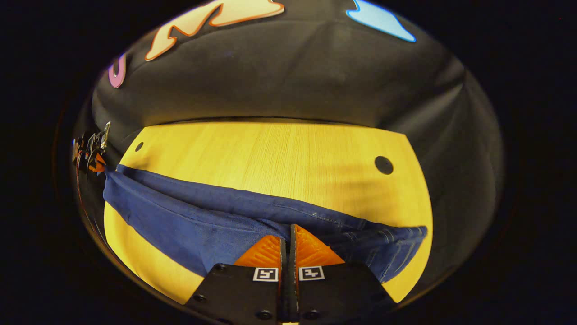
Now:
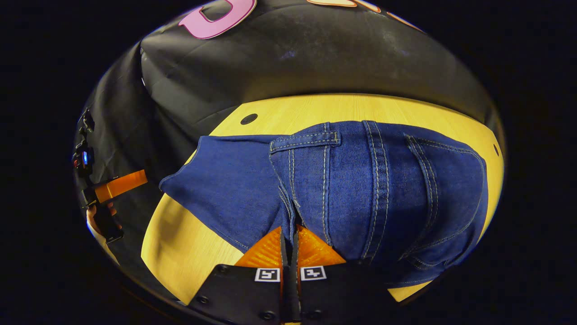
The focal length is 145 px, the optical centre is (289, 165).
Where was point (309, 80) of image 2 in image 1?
[315, 107]
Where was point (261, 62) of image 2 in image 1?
[257, 67]
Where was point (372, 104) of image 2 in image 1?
[378, 147]
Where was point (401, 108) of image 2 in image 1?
[402, 151]
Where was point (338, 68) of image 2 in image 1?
[360, 102]
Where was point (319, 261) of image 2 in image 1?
on the gripper
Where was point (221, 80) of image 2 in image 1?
[181, 87]
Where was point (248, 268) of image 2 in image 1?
on the gripper
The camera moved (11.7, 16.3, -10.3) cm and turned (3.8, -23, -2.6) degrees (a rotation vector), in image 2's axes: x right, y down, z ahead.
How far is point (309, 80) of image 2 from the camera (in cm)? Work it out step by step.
In image 1: (315, 107)
Lens distortion: too large to triangulate
Depth ≈ 35.6 cm
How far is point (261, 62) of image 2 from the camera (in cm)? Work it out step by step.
In image 1: (257, 67)
Lens distortion: too large to triangulate
Depth ≈ 31.6 cm
